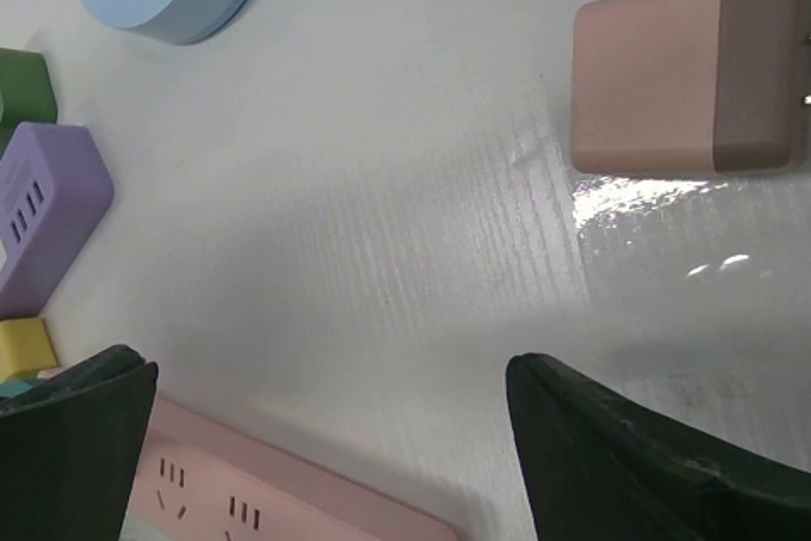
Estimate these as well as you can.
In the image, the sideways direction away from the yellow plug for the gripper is right.
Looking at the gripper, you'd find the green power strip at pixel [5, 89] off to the left in this shot.
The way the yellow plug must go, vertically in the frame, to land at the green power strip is up.
